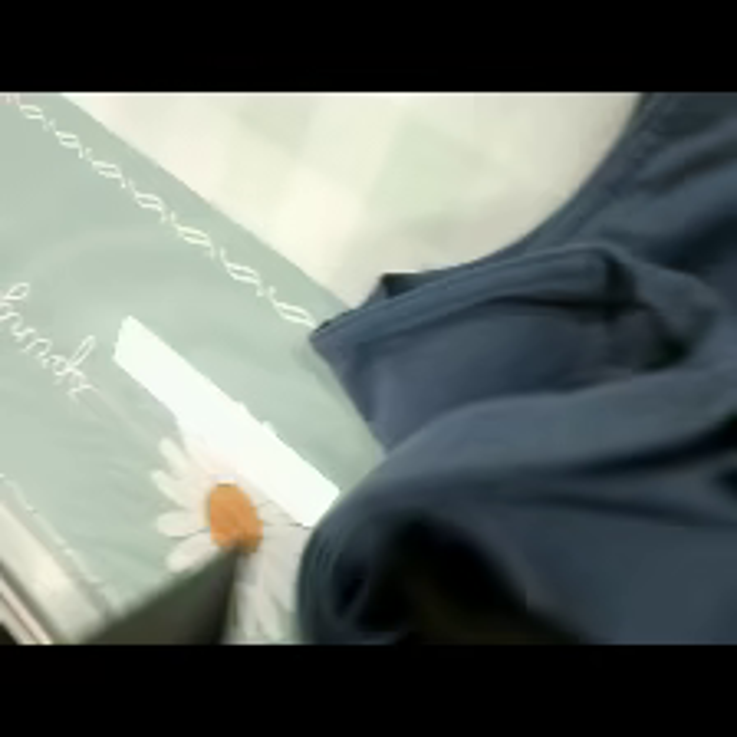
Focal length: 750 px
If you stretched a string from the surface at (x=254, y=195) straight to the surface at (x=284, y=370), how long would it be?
80 millimeters or so.
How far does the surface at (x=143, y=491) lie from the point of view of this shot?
It's about 432 millimeters away.
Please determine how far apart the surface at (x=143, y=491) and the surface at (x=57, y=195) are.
They're about 177 millimeters apart.
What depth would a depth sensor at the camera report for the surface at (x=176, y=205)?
About 375 millimeters from the camera.
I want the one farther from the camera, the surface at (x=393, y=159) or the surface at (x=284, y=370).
The surface at (x=284, y=370), I'd say.
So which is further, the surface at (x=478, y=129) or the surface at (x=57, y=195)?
The surface at (x=57, y=195).
